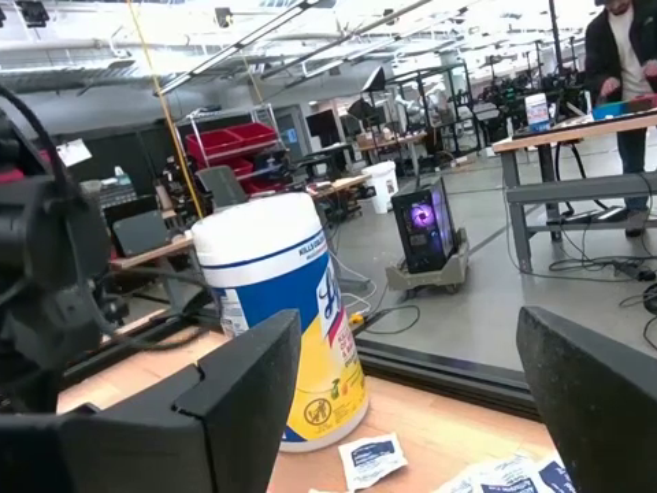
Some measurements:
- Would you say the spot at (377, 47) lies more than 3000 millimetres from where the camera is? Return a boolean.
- True
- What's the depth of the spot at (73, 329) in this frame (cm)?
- Around 35.8 centimetres
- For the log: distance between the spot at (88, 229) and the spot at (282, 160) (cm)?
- Around 376.9 centimetres
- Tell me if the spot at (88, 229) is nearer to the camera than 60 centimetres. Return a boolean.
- True
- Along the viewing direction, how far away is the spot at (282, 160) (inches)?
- Around 158.6 inches
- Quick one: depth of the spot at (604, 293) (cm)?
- Around 214.2 centimetres
